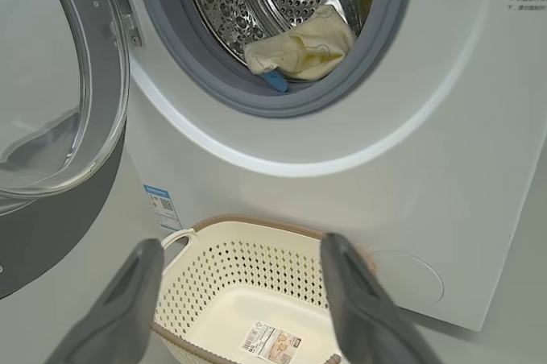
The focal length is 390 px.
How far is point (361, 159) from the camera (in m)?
0.43
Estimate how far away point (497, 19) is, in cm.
28.6
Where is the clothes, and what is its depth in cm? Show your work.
Location: (305, 49)
Edges: (258, 74), (349, 28)
Span in the image = sqrt((349 - 258)^2 + (74 - 28)^2) = 102 px
Real span: about 12.0 cm
Distance from the camera = focal length * real span / span in the image = 390 * 12.0 / 102 = 45.9 cm
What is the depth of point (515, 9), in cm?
27.5
